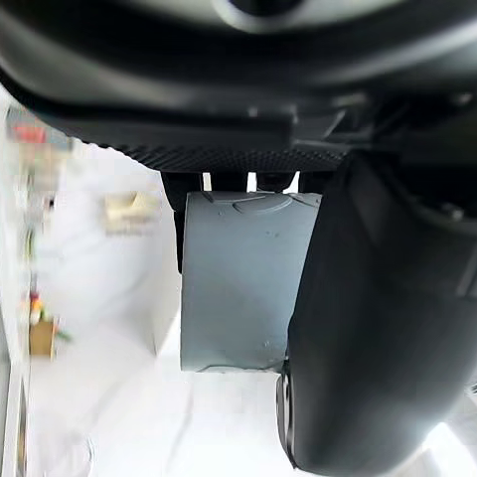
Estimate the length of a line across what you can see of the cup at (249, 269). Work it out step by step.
True size ≈ 6.4 cm
Edge pixels: (244, 369), (253, 192)
Size in the image = sqrt((253 - 244)^2 + (369 - 192)^2) = 177 px
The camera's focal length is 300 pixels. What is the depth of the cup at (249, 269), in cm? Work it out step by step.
Distance from the camera = focal length * true size / size in the image = 300 * 6.4 / 177 = 10.8 cm
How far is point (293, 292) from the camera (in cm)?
10.1
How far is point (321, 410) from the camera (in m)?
0.065
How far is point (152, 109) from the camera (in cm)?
4.8
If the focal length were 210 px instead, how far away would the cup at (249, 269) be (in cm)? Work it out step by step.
Distance from the camera = focal length * true size / size in the image = 210 * 6.4 / 177 = 7.6 cm
